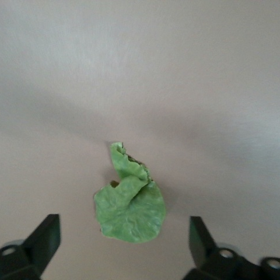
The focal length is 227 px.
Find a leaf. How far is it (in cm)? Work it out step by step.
Position in the image: (129, 204)
Edges: (104, 187), (165, 206)
Span in pixels = √((165 - 104)² + (206 - 187)²) = 64 px
Real span ≈ 8.7 cm
Depth = focal length · real span / span in pixels = 227 · 8.7 / 64 = 30.9 cm
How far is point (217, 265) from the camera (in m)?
0.099
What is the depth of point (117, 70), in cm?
28.1
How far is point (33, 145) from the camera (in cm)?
31.1
